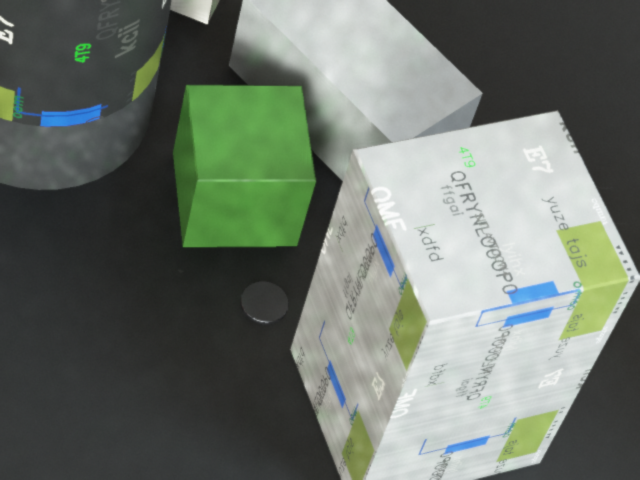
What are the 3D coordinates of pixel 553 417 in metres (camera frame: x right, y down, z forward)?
(0.082, 0.062, 0.740)

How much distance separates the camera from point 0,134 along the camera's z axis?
775 mm

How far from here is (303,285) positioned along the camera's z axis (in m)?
0.797

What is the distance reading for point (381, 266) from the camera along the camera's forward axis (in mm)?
674

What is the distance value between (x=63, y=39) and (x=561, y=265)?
0.629 ft

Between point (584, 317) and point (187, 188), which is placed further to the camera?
point (187, 188)

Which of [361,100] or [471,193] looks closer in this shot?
[471,193]

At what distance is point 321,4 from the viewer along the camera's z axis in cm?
81.9

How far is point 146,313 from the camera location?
2.555 ft

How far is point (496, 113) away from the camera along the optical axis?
860 millimetres

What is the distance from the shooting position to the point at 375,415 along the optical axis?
0.706 metres

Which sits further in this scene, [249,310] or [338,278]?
[249,310]

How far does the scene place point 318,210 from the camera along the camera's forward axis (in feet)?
2.684

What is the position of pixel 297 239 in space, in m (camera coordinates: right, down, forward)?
(-0.009, 0.000, 0.802)

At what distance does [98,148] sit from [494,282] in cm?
19.7

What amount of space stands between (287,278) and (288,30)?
0.095m

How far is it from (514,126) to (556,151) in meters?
0.016
